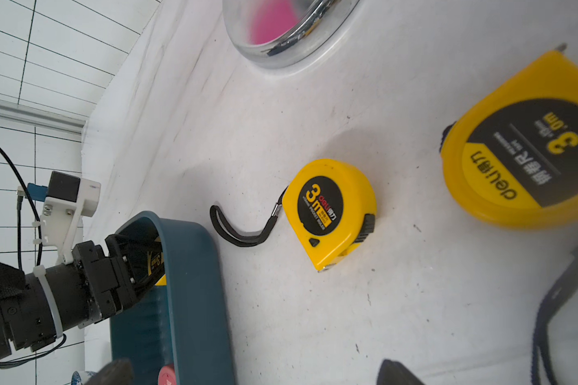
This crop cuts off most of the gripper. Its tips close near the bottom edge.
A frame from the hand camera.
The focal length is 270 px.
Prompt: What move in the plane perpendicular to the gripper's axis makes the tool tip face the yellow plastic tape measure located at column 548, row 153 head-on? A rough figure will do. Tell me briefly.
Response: The move is 11 centimetres right and 6 centimetres up.

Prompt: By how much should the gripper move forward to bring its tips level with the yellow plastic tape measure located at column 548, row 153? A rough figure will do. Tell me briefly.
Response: 4 centimetres forward.

